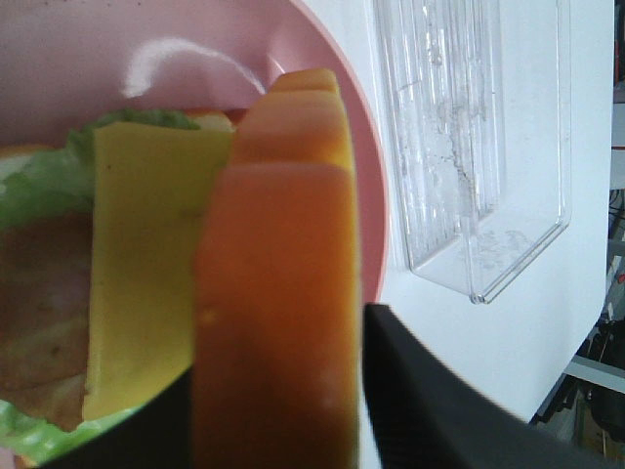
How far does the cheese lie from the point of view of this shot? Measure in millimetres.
Somewhere near 142 mm.
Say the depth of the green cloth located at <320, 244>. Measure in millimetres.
This photo doesn't show any green cloth.
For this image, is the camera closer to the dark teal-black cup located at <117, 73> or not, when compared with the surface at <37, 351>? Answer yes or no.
This photo doesn't show any dark teal-black cup.
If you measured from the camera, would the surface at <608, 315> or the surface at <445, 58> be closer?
Going with the surface at <445, 58>.
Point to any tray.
<469, 147>
